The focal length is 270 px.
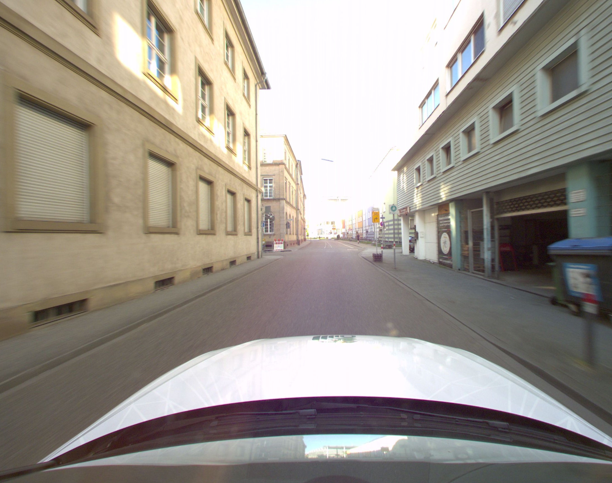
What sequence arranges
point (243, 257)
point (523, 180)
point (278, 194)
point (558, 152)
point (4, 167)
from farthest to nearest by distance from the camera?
point (278, 194) → point (243, 257) → point (523, 180) → point (558, 152) → point (4, 167)

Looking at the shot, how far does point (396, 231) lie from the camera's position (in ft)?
108

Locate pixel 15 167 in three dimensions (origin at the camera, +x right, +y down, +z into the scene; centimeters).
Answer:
(-445, -114, 456)

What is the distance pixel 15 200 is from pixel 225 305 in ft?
13.6

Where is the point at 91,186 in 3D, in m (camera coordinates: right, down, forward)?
(-4.46, -1.15, 6.05)

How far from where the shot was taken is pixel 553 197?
6.48m

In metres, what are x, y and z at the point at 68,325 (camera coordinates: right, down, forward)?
(-4.49, 1.57, 5.62)

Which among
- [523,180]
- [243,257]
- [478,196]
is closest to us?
[523,180]

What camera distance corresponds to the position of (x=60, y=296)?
526 cm

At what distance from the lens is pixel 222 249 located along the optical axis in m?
12.6

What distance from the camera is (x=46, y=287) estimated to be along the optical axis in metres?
5.04

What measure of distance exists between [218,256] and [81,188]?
657 centimetres

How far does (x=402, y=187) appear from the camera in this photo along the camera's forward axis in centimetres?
1809

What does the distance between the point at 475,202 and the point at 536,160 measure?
4999 mm

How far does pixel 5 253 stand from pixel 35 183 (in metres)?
1.29

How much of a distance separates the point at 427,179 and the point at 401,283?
7.16m

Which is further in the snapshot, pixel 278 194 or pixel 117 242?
pixel 278 194

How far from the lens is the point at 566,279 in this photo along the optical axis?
4542 millimetres

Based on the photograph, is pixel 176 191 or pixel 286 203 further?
pixel 286 203

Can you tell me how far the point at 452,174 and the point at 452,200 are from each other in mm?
1062

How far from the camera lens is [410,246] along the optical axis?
71.0ft

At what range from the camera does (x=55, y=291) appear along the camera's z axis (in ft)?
17.0

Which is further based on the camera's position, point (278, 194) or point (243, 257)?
point (278, 194)
